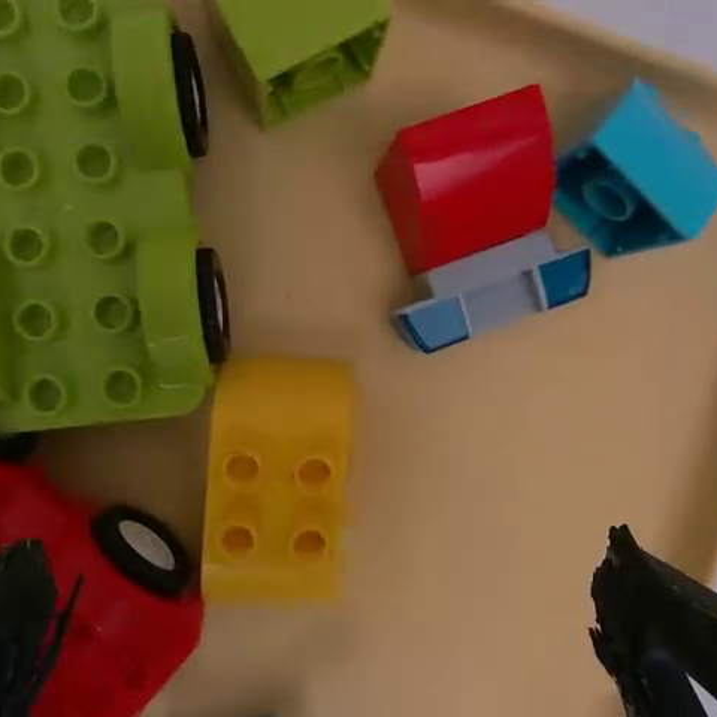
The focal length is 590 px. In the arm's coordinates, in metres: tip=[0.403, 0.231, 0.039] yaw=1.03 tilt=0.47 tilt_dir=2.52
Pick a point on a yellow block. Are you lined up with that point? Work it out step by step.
Yellow block: at (277, 483)
Going straight down, the gripper lands at: (314, 515)
Error right in the picture: about -0.009 m
Error up in the picture: about 0.007 m
Picture right, in the arm's axes = (cos(yaw), sin(yaw)) = (cos(1.03), sin(1.03)) = (0.515, 0.857)
Picture up, in the arm's axes = (-sin(yaw), cos(yaw)) = (-0.857, 0.515)
Move = error right * picture right + error up * picture up = -0.009 * (0.515, 0.857) + 0.007 * (-0.857, 0.515) = (-0.011, -0.004) m
New position = tip + move = (0.403, 0.231) + (-0.011, -0.004) = (0.392, 0.227) m
Length of the move = sqrt((-0.011)^2 + (-0.004)^2) = 0.012 m
Lined up (within 0.02 m)? 0.012 < 0.02, so yes
